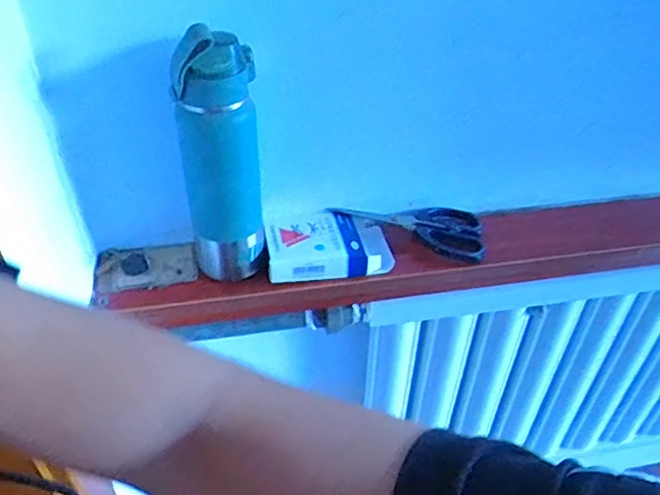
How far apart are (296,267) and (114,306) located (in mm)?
201

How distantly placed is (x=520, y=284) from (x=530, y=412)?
46.0 cm

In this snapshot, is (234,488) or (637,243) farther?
(637,243)

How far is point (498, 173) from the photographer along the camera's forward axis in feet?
2.858

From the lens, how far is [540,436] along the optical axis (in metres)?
1.165

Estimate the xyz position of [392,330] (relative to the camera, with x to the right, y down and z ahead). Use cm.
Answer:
(8.9, 11.7, 81.7)

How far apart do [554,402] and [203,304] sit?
765mm

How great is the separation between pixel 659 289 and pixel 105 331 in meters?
0.886

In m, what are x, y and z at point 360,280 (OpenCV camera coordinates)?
(0.036, 0.039, 0.672)

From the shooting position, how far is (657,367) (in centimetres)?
108.1

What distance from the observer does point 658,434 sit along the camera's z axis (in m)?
1.261

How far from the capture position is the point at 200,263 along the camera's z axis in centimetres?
67.2

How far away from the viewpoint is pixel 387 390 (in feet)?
2.898

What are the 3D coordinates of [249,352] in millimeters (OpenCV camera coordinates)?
(-113, 148, 806)

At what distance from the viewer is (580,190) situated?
858 millimetres

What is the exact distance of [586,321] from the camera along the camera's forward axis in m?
0.927

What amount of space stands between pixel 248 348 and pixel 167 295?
191mm

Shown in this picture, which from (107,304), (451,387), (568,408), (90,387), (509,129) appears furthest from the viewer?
(568,408)

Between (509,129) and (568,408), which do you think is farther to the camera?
(568,408)

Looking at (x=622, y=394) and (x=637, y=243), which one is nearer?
(x=637, y=243)

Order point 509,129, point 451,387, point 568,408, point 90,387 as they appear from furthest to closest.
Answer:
point 568,408 > point 451,387 > point 509,129 > point 90,387

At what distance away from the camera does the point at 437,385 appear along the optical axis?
3.051 ft

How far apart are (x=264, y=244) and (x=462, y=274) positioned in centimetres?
24.5
